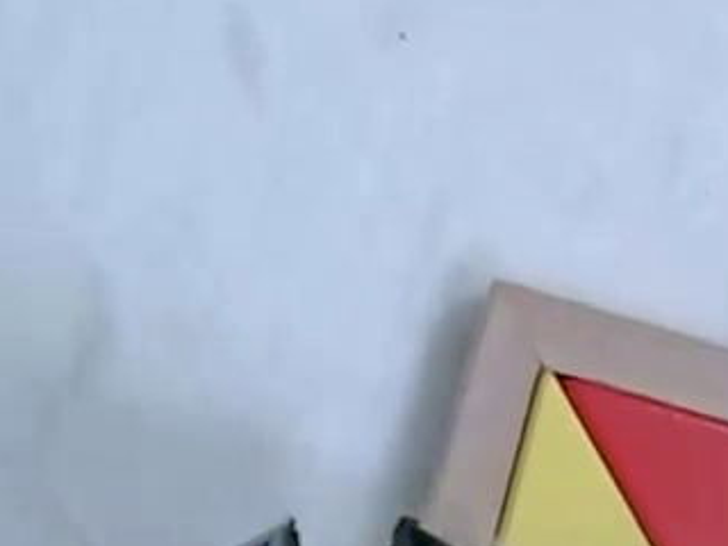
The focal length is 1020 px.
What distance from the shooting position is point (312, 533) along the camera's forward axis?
0.142 m

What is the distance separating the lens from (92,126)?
5.94 inches

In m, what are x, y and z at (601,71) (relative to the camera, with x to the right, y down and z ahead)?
(0.035, -0.030, 0.157)

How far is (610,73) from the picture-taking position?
0.157 m

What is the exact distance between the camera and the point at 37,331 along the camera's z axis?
0.476 feet

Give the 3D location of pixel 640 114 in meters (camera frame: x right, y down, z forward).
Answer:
(0.041, -0.023, 0.156)

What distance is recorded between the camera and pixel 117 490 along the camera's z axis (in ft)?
0.465

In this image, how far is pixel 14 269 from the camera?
146 mm

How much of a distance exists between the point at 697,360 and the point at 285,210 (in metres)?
0.063

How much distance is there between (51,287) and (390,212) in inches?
1.95

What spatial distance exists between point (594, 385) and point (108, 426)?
68 millimetres

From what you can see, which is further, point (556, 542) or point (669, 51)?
point (669, 51)

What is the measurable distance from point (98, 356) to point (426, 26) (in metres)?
0.068

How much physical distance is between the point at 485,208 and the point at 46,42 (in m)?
0.068

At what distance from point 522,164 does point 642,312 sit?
0.028m

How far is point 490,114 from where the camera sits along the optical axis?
15.5cm

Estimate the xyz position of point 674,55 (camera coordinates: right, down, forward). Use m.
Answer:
(0.046, -0.032, 0.158)

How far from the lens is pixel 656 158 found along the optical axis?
15.5cm

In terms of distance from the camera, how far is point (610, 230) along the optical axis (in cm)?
15.3
